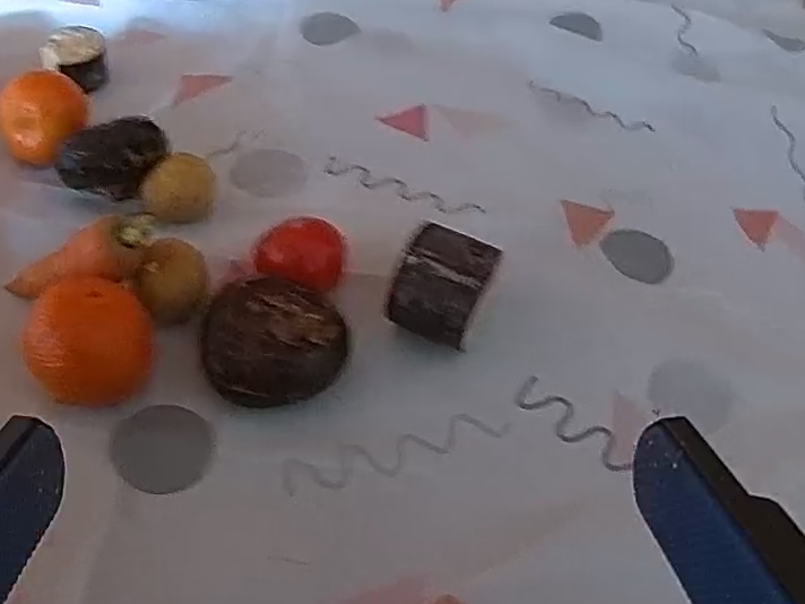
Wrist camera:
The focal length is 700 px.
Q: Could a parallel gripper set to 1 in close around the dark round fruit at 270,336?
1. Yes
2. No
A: 2. No
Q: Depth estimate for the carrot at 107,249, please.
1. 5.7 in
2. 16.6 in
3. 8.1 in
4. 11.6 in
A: 3. 8.1 in
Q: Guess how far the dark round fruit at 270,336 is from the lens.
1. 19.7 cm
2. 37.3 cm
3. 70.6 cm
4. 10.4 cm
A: 1. 19.7 cm
